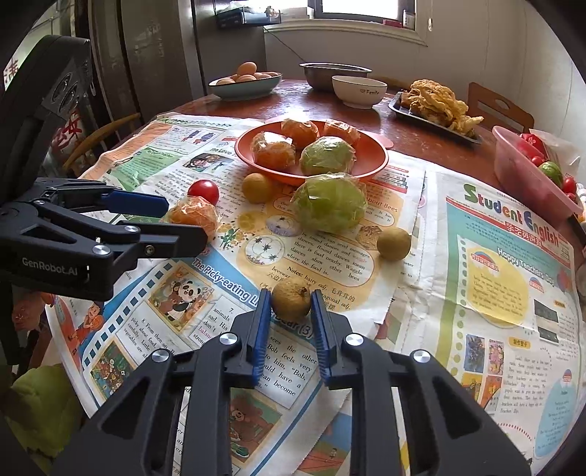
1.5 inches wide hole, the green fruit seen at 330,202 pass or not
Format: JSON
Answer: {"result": false}
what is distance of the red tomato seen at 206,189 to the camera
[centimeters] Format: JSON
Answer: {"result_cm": 17}
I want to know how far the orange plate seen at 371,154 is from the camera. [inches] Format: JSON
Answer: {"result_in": 8}
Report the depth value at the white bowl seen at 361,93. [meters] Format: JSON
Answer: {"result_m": 0.34}
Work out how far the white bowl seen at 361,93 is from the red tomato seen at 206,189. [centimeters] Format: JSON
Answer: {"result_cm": 35}
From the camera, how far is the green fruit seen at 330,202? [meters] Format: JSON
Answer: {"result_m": 0.14}
